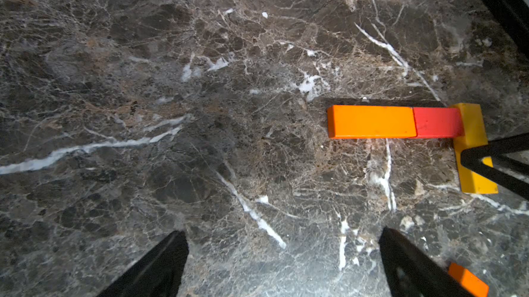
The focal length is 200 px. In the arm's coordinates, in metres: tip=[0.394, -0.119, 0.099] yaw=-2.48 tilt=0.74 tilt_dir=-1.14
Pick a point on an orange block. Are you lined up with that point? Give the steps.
Orange block: at (354, 122)
Where the gripper would land if lowered vertically: (261, 211)
Error right in the picture: about 0.085 m
Error up in the picture: about 0.075 m
Picture right, in the arm's axes = (cos(yaw), sin(yaw)) = (cos(-2.48), sin(-2.48)) = (-0.789, -0.614)
Picture up, in the arm's axes = (-sin(yaw), cos(yaw)) = (0.614, -0.789)
Move = error right * picture right + error up * picture up = 0.085 * (-0.789, -0.614) + 0.075 * (0.614, -0.789) = (-0.021, -0.111) m
Target = tip + move = (0.394, -0.119) + (-0.021, -0.111) = (0.373, -0.230) m
Length of the move = sqrt((-0.021)^2 + (-0.111)^2) = 0.113 m
Lined up (within 0.02 m)? 0.113 >= 0.02, so no
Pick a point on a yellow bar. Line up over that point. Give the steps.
Yellow bar: at (474, 184)
Where the gripper would land if lowered vertically: (261, 211)
Error right in the picture: about 0.216 m
Error up in the picture: about 0.020 m
Picture right, in the arm's axes = (cos(yaw), sin(yaw)) = (cos(-2.48), sin(-2.48)) = (-0.789, -0.614)
Picture up, in the arm's axes = (-sin(yaw), cos(yaw)) = (0.614, -0.789)
Move = error right * picture right + error up * picture up = 0.216 * (-0.789, -0.614) + 0.020 * (0.614, -0.789) = (-0.158, -0.148) m
Target = tip + move = (0.394, -0.119) + (-0.158, -0.148) = (0.236, -0.267) m
Length of the move = sqrt((-0.158)^2 + (-0.148)^2) = 0.216 m
Already lined up (within 0.02 m)? 0.216 >= 0.02, so no
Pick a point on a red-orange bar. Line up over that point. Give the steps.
Red-orange bar: at (439, 122)
Where the gripper would land if lowered vertically: (261, 211)
Error right in the picture: about 0.183 m
Error up in the picture: about 0.079 m
Picture right, in the arm's axes = (cos(yaw), sin(yaw)) = (cos(-2.48), sin(-2.48)) = (-0.789, -0.614)
Picture up, in the arm's axes = (-sin(yaw), cos(yaw)) = (0.614, -0.789)
Move = error right * picture right + error up * picture up = 0.183 * (-0.789, -0.614) + 0.079 * (0.614, -0.789) = (-0.096, -0.175) m
Target = tip + move = (0.394, -0.119) + (-0.096, -0.175) = (0.298, -0.294) m
Length of the move = sqrt((-0.096)^2 + (-0.175)^2) = 0.200 m
Already lined up (within 0.02 m)? 0.200 >= 0.02, so no
